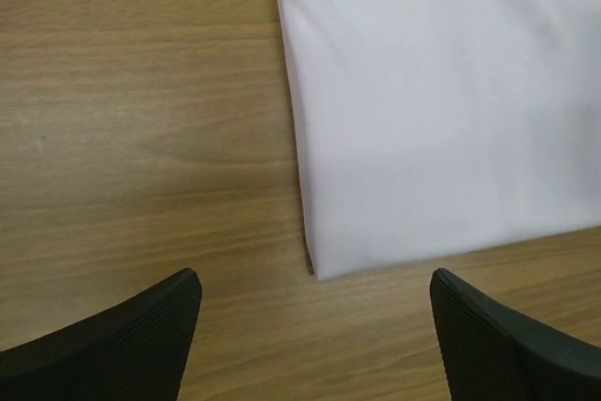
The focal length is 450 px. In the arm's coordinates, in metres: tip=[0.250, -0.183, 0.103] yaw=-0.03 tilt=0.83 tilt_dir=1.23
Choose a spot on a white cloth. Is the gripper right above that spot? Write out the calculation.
White cloth: at (465, 73)
Where the gripper would land: (264, 244)
Offset right in the image ≈ 0.112 m
Offset up in the image ≈ 0.091 m
Image right, in the arm's axes = (cos(yaw), sin(yaw)) = (cos(-0.03), sin(-0.03)) = (1.000, -0.030)
Image up, in the arm's axes = (-sin(yaw), cos(yaw)) = (0.030, 1.000)
Move = offset right * image right + offset up * image up = 0.112 * (1.000, -0.030) + 0.091 * (0.030, 1.000) = (0.115, 0.088) m
New position = tip + move = (0.250, -0.183) + (0.115, 0.088) = (0.365, -0.095) m
Length of the move = sqrt(0.115^2 + 0.088^2) = 0.145 m
Lined up (within 0.02 m)? 0.145 >= 0.02, so no
